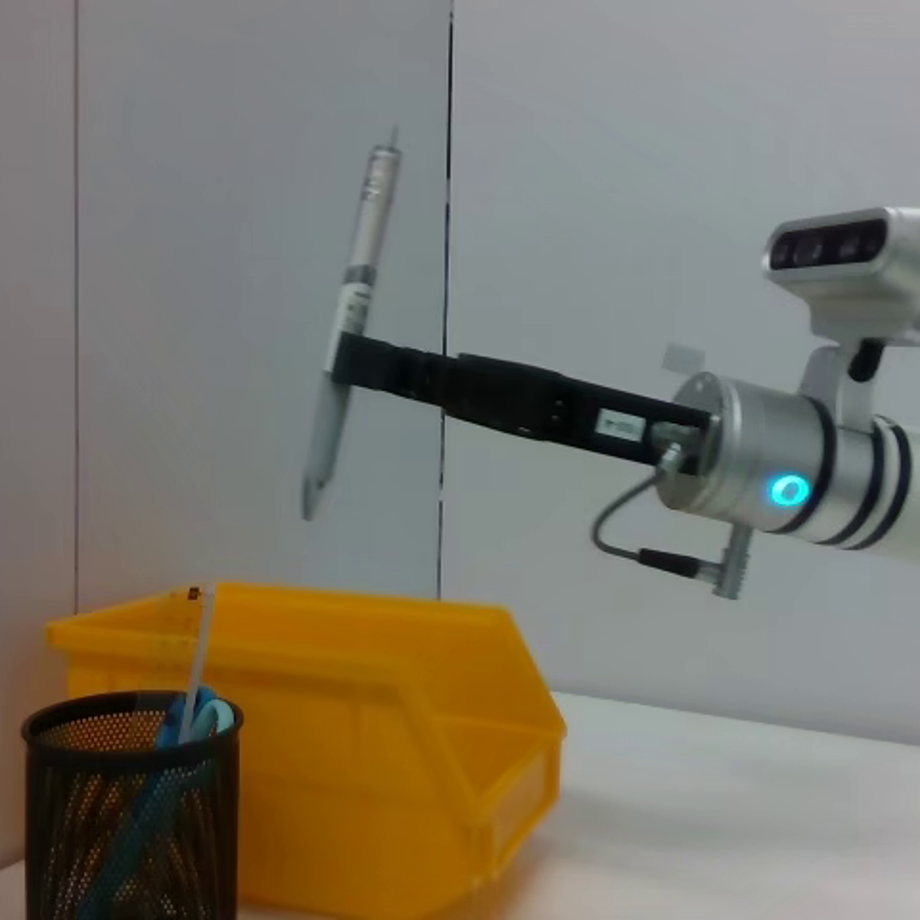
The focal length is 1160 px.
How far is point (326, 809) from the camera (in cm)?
51.1
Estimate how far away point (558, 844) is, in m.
0.61
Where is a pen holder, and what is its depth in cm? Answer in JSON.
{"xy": [131, 807], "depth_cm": 42.3}
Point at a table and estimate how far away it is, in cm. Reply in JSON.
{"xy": [748, 815], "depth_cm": 66.7}
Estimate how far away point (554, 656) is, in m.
0.94
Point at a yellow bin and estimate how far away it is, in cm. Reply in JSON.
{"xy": [393, 736], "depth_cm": 49.4}
